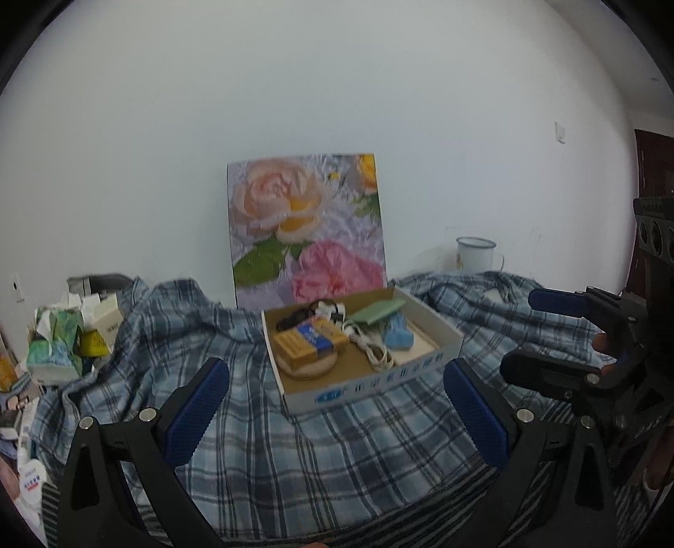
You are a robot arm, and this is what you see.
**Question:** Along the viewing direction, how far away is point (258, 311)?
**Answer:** 46.6 cm

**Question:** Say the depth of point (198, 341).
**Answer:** 34.9 cm

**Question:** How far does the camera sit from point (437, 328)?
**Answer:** 35.0 cm

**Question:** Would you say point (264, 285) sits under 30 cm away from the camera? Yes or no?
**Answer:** No

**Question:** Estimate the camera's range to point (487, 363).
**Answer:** 28.7 cm

